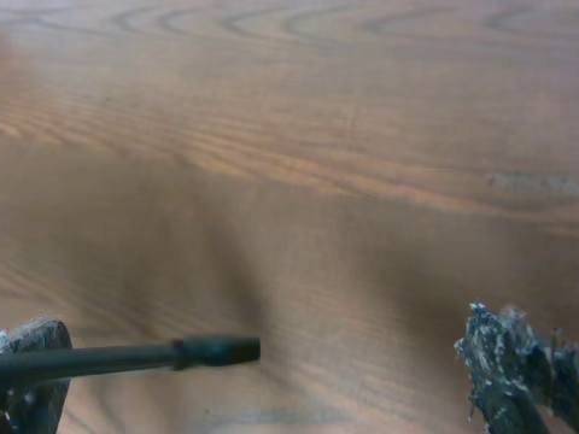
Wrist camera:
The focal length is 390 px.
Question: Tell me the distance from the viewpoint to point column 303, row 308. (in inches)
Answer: 12.9 inches

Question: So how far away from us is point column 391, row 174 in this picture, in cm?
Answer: 38.0 centimetres

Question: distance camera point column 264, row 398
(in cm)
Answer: 29.6 centimetres

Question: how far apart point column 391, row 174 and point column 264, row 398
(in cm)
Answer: 22.8 centimetres

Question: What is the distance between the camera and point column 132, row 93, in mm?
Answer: 505 millimetres

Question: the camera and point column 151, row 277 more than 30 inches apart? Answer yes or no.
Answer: No

